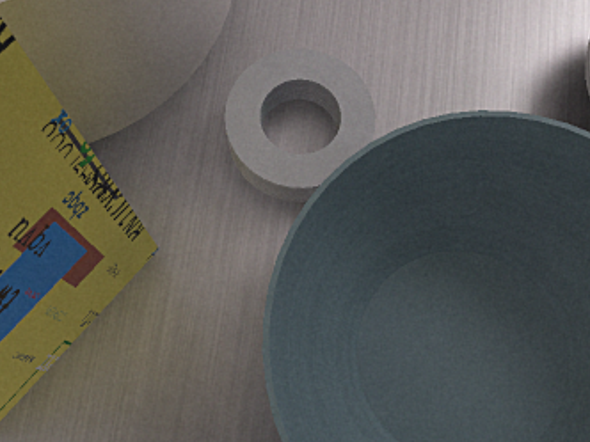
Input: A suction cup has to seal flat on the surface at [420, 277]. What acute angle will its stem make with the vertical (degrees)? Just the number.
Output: 0
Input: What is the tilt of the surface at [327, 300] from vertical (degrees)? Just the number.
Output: 43
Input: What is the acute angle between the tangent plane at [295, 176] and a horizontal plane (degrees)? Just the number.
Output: 1
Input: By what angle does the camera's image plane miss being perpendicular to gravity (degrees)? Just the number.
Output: 15
